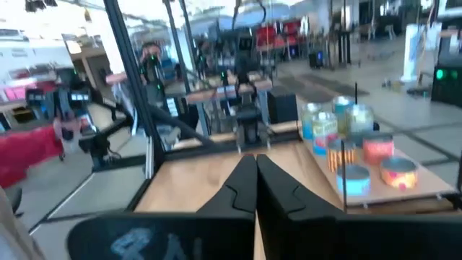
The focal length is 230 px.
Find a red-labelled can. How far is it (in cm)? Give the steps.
Location: (377, 141)
Endpoints: (378, 133), (378, 164)
Size in the image = 164 − 133 = 31 px
Real size ≈ 7.3 cm
Depth = focal length × real size ÷ size in the image = 230 × 7.3 ÷ 31 = 54.2 cm
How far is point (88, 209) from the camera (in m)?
2.11
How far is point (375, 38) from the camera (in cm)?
487.9
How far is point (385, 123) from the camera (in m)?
2.85
